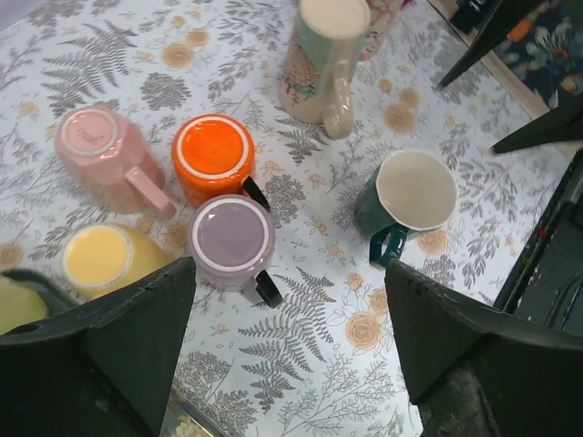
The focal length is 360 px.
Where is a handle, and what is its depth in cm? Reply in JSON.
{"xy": [137, 177], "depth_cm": 33.9}
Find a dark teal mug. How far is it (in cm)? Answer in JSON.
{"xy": [407, 199], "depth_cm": 38.2}
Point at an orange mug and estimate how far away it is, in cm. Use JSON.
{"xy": [213, 147], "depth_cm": 35.6}
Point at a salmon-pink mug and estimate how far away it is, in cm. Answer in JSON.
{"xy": [104, 150], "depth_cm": 31.0}
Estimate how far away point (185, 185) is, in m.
0.362
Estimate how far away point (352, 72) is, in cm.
40.4
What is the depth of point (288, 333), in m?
0.393
